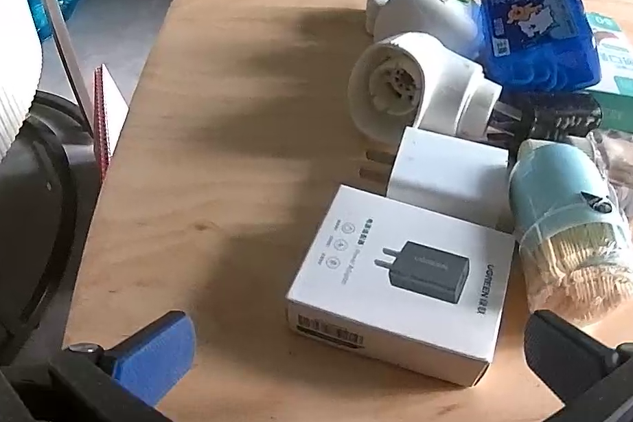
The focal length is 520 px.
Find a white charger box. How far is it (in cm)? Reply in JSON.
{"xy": [399, 280], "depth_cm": 18.0}
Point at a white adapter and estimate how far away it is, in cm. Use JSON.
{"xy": [450, 176], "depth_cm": 21.4}
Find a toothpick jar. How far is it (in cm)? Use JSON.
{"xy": [570, 231], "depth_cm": 17.8}
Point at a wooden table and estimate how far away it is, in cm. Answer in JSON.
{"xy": [227, 170], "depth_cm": 24.5}
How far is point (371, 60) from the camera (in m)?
0.233
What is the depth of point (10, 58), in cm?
44.5
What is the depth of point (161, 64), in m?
0.303
